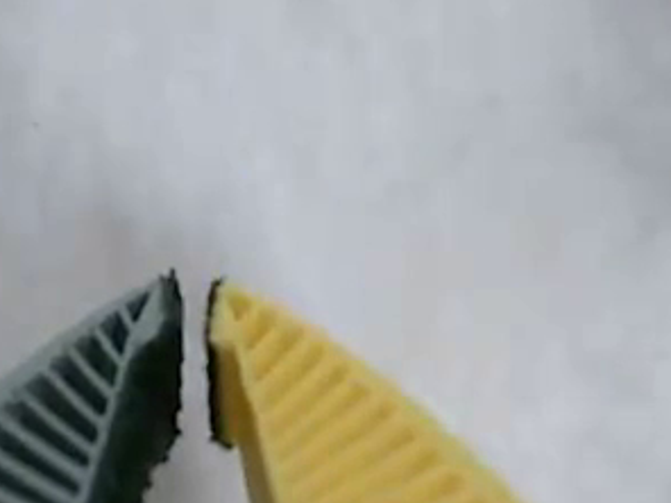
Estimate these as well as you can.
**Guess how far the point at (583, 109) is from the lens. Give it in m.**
0.138 meters

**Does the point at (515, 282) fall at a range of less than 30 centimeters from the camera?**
Yes

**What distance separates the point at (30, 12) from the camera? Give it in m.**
0.141 meters

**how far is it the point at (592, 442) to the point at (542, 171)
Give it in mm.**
35 millimeters

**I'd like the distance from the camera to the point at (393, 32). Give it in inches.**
5.5 inches

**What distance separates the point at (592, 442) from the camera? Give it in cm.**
14.1 centimeters

